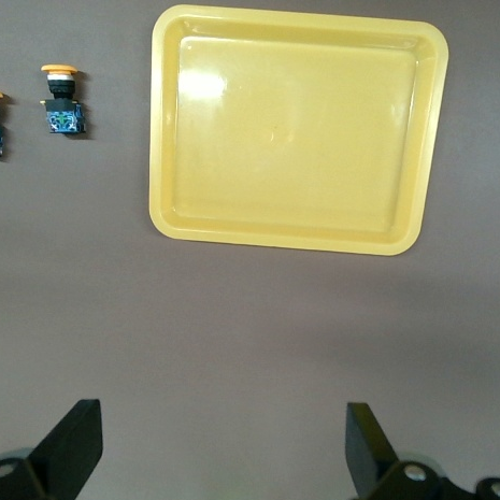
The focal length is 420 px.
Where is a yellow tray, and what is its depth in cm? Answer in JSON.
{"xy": [294, 120], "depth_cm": 51.1}
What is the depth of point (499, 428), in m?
0.590
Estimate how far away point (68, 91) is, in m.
0.492
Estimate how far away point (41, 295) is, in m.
0.572
